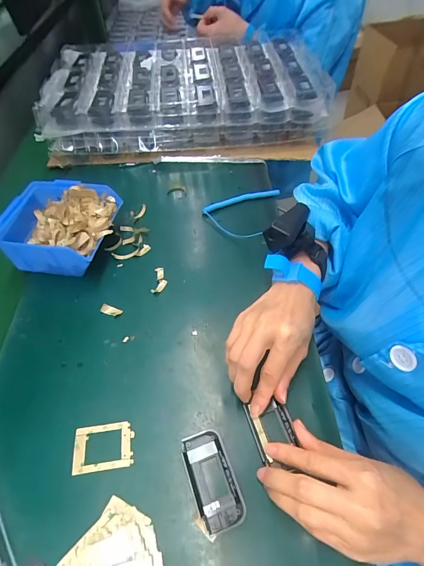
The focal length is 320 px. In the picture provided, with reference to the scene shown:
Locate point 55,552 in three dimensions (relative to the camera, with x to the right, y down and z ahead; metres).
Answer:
(-0.125, 0.216, 0.254)

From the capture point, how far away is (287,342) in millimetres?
292

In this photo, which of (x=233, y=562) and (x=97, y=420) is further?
(x=97, y=420)

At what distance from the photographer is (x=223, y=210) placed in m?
0.500

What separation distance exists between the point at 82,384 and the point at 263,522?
214 millimetres

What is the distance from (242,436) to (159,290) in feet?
0.652

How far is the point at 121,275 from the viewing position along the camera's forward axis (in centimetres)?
42.6

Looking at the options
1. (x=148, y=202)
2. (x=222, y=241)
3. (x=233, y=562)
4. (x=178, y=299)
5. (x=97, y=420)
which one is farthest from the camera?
(x=148, y=202)

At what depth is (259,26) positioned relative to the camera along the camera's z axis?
74.4 centimetres

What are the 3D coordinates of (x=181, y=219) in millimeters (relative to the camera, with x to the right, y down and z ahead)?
(-48, -99, 493)

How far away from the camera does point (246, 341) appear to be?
0.984 ft

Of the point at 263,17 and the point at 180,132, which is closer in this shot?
the point at 180,132

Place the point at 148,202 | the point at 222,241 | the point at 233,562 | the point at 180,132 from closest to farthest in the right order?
1. the point at 233,562
2. the point at 222,241
3. the point at 180,132
4. the point at 148,202

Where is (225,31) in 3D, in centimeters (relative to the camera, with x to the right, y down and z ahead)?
(3.2, -58.5, 73.8)

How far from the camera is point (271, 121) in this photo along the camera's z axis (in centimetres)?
55.7

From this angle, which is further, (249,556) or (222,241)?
(222,241)

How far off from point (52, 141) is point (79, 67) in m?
0.224

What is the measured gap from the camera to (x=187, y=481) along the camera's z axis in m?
0.280

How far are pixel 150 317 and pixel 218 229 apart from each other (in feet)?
0.575

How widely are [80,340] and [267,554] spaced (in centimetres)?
27.4

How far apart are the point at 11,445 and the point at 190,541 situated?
0.187 metres

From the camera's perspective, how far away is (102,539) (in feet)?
0.822

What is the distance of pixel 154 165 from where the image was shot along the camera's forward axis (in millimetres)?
578
